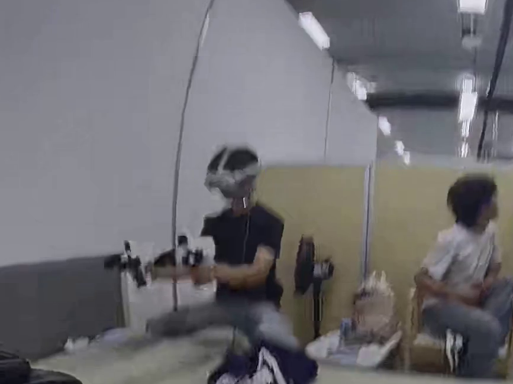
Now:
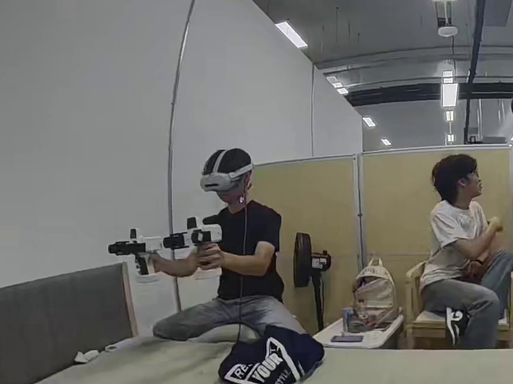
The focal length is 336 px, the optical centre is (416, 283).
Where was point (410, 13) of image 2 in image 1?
[435, 19]
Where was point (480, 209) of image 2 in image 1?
[490, 235]
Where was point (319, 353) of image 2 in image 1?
[312, 370]
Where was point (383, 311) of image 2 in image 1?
[382, 325]
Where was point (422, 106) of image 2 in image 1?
[439, 116]
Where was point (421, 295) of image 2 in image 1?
[422, 314]
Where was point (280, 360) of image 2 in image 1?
[271, 376]
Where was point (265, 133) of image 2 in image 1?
[278, 128]
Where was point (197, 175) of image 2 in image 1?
[202, 171]
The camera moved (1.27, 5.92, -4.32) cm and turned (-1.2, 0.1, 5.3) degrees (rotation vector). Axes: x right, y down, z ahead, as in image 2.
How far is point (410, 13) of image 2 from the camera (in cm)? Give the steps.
Match in image 1: (435, 19)
Lens distortion: too large to triangulate
Depth by eye ≈ 503.1 cm
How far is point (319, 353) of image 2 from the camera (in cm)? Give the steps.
Match in image 1: (312, 370)
Lens distortion: too large to triangulate
Depth by eye ≈ 104.3 cm
